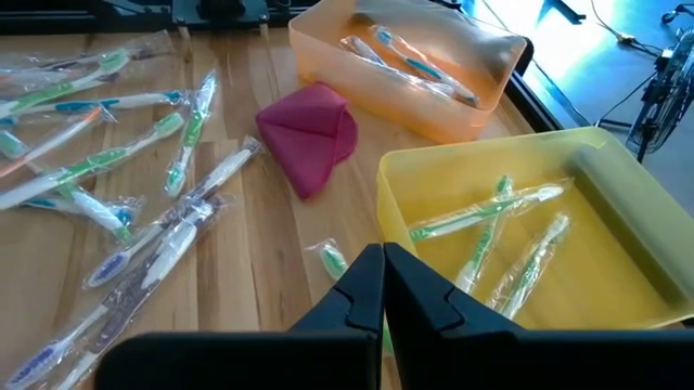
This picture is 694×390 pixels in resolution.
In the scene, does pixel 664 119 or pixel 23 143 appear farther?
pixel 664 119

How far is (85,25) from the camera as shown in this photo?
17.61 inches

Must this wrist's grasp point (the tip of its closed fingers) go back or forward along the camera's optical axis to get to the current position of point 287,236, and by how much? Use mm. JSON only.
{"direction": "forward", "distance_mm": 208}

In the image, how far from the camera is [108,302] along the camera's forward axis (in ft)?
0.86

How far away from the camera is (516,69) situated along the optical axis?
524mm

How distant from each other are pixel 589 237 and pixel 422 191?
176 millimetres

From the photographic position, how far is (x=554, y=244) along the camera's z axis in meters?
0.34

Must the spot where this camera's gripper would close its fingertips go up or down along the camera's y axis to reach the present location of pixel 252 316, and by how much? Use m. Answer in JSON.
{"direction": "down", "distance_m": 0.077}

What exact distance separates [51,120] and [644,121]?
195.3 centimetres

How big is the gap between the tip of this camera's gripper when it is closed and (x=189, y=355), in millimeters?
80

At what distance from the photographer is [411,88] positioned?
38.6cm

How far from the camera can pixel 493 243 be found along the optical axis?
0.33 m

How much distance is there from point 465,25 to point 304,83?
246 mm

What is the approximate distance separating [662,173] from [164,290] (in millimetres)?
2176

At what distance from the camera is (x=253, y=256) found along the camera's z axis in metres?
0.30

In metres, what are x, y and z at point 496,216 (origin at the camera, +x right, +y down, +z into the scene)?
(0.138, 0.021, 0.341)

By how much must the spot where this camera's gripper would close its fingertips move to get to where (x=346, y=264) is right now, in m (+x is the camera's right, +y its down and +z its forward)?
(-0.017, 0.041, 0.185)

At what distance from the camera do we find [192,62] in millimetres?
444

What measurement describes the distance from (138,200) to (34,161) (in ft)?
0.35

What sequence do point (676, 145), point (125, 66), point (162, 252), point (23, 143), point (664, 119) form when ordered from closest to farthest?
point (162, 252) → point (23, 143) → point (125, 66) → point (664, 119) → point (676, 145)

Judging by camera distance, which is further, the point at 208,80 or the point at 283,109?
the point at 208,80

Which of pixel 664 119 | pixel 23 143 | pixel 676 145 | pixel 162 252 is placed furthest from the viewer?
pixel 676 145

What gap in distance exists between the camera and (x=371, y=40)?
50.6 cm

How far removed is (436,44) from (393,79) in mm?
170

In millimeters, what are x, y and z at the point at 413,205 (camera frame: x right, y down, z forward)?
(59, 11, 347)

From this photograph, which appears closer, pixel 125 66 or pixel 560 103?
pixel 125 66

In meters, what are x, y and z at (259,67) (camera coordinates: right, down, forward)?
(-0.123, -0.165, 0.455)
